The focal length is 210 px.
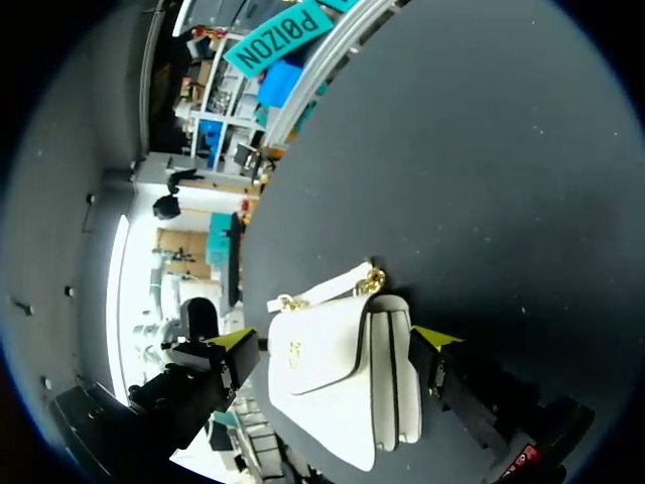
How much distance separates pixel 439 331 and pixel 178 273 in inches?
92.35

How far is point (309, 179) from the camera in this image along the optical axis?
332 millimetres

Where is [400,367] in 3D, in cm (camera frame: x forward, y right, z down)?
(12.0, 4.4, 7.6)

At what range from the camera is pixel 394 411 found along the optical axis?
106mm

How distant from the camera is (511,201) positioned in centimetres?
9.2

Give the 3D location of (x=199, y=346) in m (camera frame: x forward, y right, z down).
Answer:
(0.072, -0.058, 0.041)

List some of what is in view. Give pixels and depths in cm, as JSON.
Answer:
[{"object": "bag", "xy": [343, 383], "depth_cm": 12.4}]

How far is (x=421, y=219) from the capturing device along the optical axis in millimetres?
152

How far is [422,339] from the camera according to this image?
0.298ft

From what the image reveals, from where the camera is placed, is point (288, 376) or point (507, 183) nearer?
point (507, 183)

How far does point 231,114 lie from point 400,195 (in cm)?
293.8

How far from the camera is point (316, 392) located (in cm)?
14.6

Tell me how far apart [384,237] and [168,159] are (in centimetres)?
421.8

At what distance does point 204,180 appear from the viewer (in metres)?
2.915

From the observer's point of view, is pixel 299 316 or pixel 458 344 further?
pixel 299 316

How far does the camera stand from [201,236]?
295.1 cm

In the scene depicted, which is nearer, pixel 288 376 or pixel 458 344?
pixel 458 344

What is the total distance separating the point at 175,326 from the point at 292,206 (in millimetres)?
316
